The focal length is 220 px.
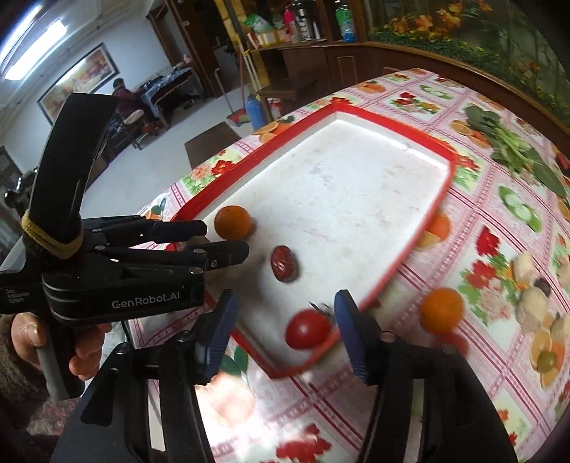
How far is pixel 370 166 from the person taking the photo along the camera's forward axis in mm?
232

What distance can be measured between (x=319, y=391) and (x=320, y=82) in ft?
5.245

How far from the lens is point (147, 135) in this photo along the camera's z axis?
2.788m

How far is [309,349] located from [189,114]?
3.636 m

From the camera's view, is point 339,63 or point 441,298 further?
point 339,63

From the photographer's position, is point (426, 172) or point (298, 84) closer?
point (426, 172)

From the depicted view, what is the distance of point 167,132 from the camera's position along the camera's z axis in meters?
2.623

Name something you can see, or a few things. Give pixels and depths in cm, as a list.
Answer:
- tomato (308, 328): 13.3 cm
- dark red date (283, 263): 17.1 cm

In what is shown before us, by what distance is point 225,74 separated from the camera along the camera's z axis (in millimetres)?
3014

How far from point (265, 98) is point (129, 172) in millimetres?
2177

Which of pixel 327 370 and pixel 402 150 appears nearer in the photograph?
pixel 327 370

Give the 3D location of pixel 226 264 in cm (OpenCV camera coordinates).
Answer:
(-3.9, 1.8, 14.6)

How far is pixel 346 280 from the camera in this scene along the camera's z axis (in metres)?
0.171

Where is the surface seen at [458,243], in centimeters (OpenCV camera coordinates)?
(16.7, 0.5, 15.9)

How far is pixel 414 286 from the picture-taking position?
154 mm

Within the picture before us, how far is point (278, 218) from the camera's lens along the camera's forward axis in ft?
0.726

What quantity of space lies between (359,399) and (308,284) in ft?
0.339

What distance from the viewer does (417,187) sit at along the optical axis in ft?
0.659
